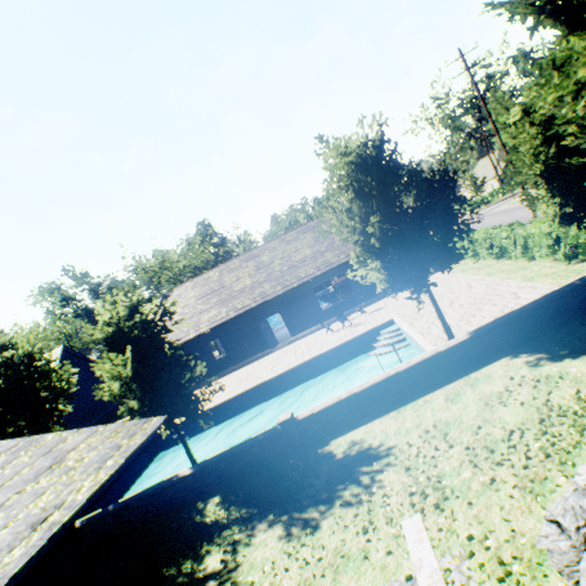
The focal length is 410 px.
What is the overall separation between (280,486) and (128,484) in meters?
12.6

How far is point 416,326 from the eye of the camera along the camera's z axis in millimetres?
17910

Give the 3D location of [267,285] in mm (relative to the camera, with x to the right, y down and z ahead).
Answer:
(-1910, -651, 32880)

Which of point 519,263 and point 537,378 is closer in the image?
point 537,378

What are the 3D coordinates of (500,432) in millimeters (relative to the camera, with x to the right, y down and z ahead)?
(4113, 2740, 7926)

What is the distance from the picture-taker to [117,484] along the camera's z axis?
19.3 meters

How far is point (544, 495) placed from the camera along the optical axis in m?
5.93

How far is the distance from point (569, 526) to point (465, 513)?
1942mm

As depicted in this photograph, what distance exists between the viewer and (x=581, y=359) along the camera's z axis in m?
8.81

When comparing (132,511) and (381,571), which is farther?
(132,511)

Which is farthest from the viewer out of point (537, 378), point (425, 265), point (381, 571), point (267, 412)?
point (267, 412)

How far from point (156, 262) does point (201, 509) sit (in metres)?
61.2

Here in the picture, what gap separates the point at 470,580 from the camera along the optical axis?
17.6ft

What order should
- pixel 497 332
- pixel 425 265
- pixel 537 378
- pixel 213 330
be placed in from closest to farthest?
pixel 537 378, pixel 497 332, pixel 425 265, pixel 213 330

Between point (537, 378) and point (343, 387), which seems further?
point (343, 387)

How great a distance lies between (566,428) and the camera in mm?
7057

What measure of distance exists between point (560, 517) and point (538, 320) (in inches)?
296

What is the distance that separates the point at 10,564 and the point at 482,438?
7.52m

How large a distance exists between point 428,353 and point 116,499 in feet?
50.1

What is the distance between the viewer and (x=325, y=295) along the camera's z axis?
137 ft

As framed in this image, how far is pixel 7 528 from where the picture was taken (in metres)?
4.29

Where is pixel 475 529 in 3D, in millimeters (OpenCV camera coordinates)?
(2746, 3528, 6067)

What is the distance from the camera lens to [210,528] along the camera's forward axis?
10210 mm
